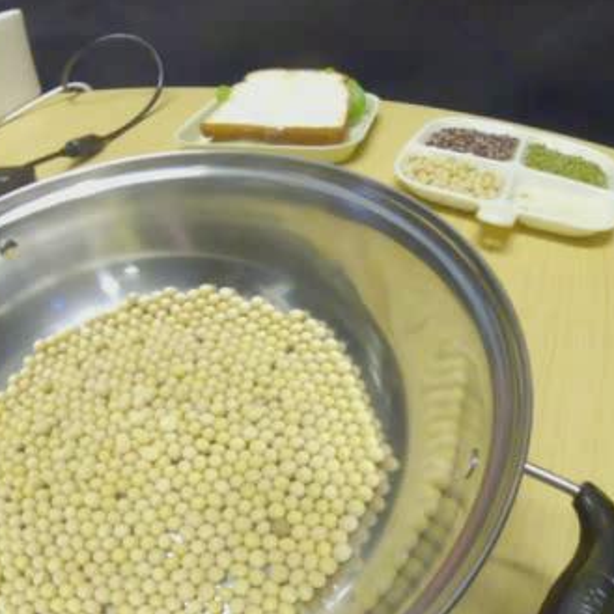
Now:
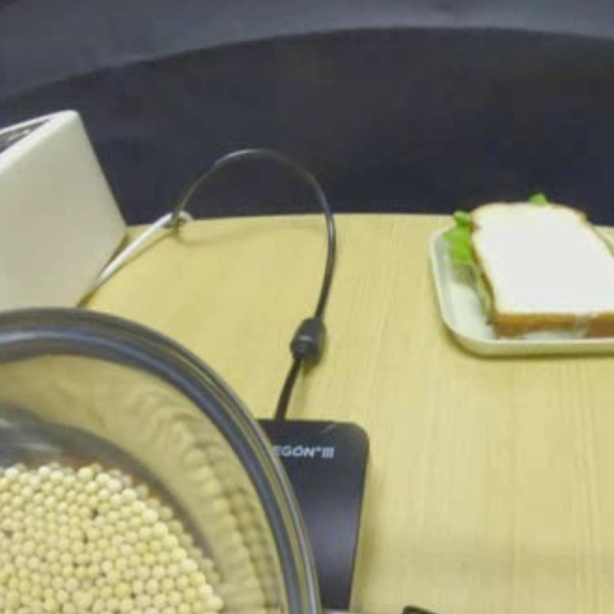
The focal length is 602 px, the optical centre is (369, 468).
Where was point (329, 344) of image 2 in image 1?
[102, 151]
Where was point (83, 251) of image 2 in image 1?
out of view
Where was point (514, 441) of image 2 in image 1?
hidden
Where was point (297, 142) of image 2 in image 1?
[188, 40]
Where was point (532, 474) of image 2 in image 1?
hidden
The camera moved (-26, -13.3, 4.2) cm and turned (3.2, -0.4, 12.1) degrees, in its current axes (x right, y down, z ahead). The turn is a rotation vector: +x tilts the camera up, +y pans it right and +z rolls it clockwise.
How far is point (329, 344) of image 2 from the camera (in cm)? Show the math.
Match in image 1: (102, 151)
Lens distortion: too large to triangulate
Estimated depth ≈ 39.5 cm
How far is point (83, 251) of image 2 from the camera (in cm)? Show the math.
Match in image 1: out of view, so can't triangulate
Estimated depth ≈ 42.5 cm
